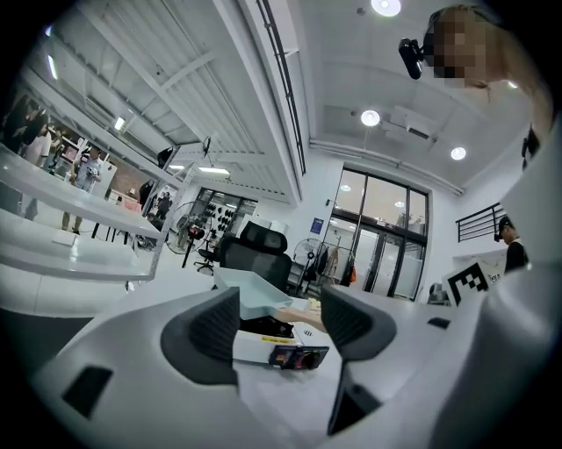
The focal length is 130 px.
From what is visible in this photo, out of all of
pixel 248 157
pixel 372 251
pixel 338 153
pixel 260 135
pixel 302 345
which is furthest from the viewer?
pixel 338 153

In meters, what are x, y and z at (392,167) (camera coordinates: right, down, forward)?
(3.796, -1.981, 3.593)

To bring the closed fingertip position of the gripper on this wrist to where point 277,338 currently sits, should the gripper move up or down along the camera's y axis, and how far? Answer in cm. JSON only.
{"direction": "down", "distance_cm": 18.2}

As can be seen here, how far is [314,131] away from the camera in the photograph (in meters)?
3.785

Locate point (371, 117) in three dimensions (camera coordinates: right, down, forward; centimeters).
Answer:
(239.2, -289.0, 257.9)

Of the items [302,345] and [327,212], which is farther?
[327,212]

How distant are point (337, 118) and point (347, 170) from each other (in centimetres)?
183.9

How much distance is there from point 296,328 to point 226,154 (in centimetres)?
342.4

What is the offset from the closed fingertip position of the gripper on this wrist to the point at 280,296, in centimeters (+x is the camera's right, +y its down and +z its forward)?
(-1.1, 14.6, 22.8)

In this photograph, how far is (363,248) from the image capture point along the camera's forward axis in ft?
11.814

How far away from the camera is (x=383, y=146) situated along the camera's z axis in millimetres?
3513

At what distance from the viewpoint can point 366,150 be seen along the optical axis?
3.607 meters

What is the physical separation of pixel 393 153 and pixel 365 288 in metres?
4.566

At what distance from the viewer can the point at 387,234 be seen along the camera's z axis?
351.8 centimetres

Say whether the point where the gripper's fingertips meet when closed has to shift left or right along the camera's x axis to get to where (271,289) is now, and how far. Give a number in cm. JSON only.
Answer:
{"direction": "left", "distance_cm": 3.7}

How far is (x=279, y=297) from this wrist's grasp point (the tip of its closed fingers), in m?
0.273

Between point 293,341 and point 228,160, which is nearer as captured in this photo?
point 293,341

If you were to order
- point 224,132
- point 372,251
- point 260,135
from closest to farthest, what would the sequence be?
point 260,135, point 224,132, point 372,251

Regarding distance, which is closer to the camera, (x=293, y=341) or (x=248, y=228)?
(x=293, y=341)

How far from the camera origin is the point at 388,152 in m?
3.507

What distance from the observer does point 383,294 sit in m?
3.115

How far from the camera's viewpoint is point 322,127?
4152 millimetres

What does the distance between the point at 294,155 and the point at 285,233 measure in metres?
2.274

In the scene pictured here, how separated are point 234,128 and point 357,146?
417.0cm

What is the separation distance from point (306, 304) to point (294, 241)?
327.0 cm

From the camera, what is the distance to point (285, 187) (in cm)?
311.5

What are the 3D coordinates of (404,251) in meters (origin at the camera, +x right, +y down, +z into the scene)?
(3.801, 0.838, 3.220)
